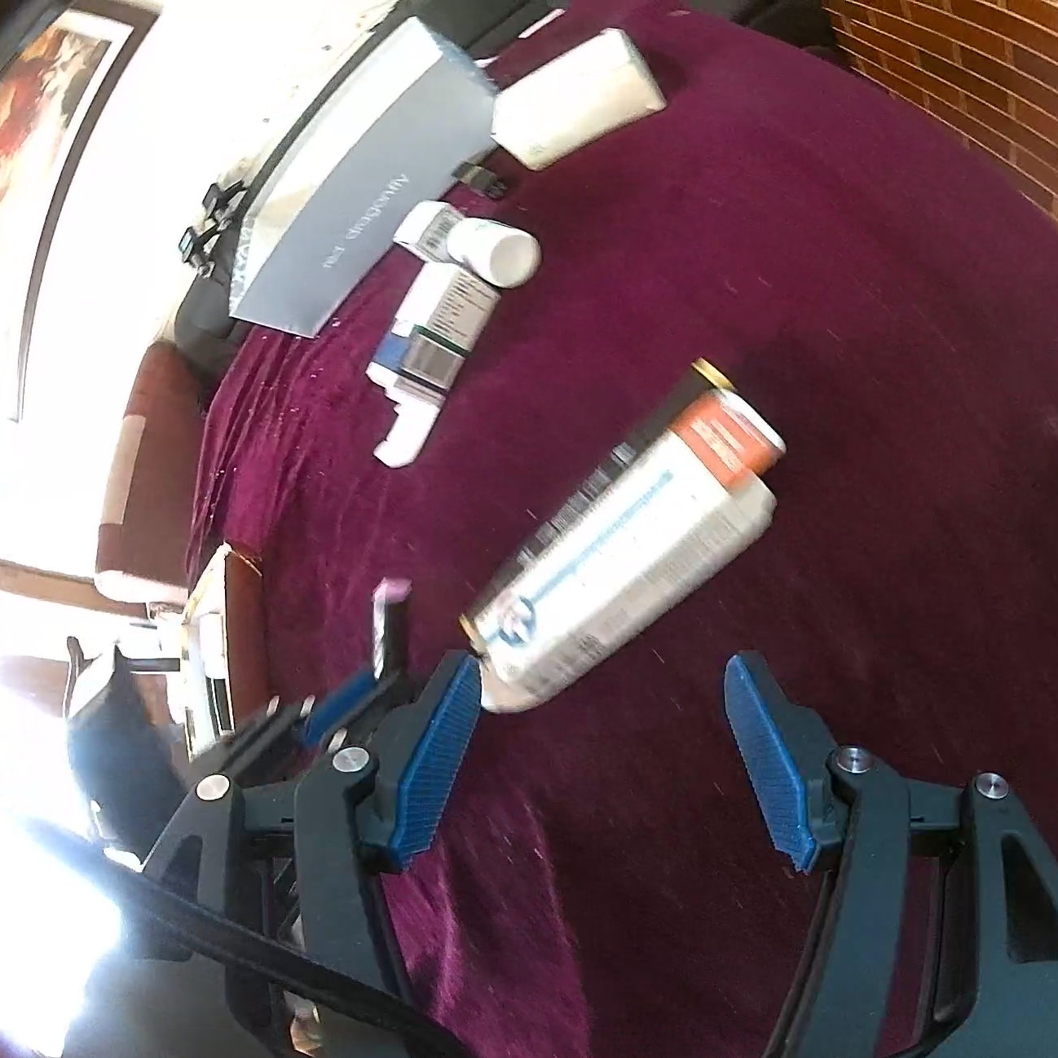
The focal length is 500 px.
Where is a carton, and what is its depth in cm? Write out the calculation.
Location: (626, 539)
Endpoints: (564, 504), (672, 606)
Span in pixels = √((672 - 564)² + (606 - 504)²) = 149 px
Physical span ≈ 5.3 cm
Distance from the camera = focal length · physical span / span in pixels = 500 · 5.3 / 149 = 17.8 cm
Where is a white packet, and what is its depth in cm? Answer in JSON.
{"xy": [575, 99], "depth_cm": 23.3}
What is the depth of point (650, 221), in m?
0.211
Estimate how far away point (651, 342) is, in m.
0.198
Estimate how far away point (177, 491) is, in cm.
114.3
